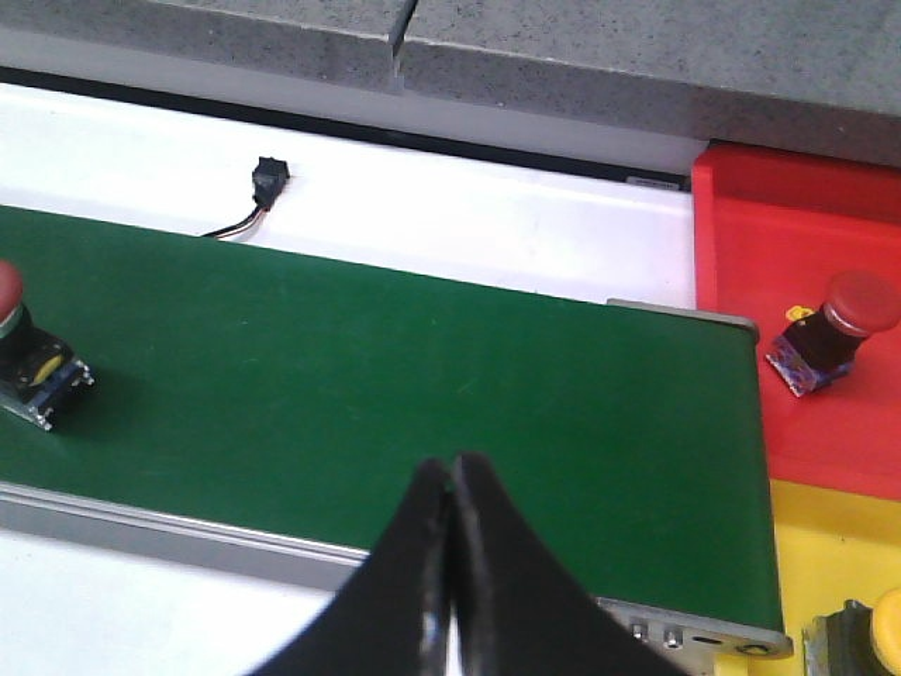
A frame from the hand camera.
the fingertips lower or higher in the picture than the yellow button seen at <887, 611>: higher
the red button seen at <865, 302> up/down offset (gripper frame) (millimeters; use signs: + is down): 46
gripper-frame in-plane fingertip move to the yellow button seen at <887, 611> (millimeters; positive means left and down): -168, 131
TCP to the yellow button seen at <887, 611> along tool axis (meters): 0.118
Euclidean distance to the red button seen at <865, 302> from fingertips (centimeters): 32.7
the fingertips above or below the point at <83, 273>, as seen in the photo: below
